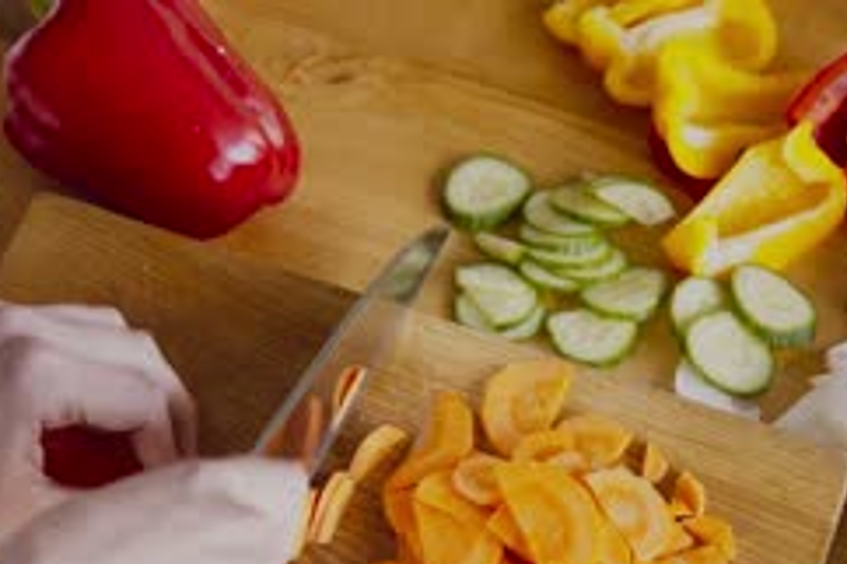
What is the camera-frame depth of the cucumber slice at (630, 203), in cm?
63.8
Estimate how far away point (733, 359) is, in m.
0.607
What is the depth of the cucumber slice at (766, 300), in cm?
61.2
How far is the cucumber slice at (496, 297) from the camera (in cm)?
61.6
